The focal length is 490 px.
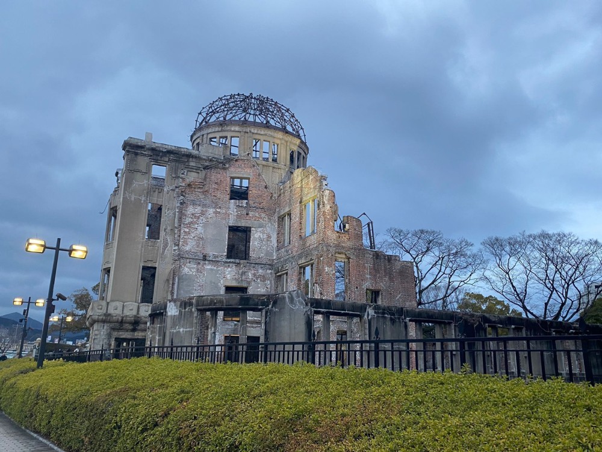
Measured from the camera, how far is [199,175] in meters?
35.4

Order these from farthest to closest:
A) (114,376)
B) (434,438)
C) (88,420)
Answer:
1. (114,376)
2. (88,420)
3. (434,438)

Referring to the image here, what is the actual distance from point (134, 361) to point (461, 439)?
1036 centimetres

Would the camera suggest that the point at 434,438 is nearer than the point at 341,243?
Yes

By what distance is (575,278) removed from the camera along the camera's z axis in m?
34.7

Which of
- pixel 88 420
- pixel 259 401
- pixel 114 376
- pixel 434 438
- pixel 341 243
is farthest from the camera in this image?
pixel 341 243

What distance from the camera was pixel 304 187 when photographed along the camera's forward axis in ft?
98.8

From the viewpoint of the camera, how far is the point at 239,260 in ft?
104

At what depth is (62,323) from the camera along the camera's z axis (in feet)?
163

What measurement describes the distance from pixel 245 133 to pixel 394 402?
36.2 meters

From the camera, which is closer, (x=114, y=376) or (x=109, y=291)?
(x=114, y=376)

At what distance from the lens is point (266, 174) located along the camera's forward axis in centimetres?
3966

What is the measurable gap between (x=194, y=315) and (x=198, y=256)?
10803 mm

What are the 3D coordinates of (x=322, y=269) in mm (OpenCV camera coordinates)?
(1143, 2335, 26391)

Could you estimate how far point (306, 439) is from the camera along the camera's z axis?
477cm

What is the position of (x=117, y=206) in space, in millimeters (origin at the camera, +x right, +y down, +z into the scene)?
(-12593, -1340, 33781)

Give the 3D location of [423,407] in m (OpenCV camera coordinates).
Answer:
(1.20, 1.78, 4.85)

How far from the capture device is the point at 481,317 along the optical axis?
21422mm

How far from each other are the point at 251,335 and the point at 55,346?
1111 inches

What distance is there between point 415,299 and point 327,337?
38.4 feet

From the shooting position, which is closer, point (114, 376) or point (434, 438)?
point (434, 438)

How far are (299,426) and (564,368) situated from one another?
24253 mm

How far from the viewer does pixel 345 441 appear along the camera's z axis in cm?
451
